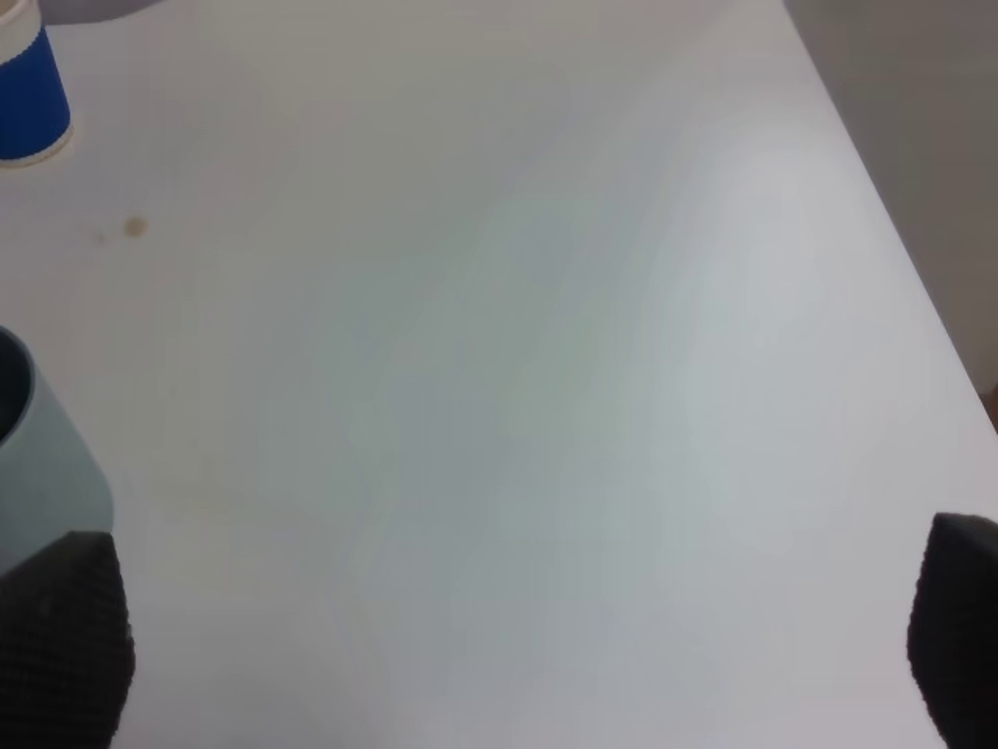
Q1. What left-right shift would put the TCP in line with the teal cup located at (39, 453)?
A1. 6.5 inches to the left to line up with the teal cup located at (39, 453).

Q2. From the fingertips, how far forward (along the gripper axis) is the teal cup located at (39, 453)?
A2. 8.0 inches forward.

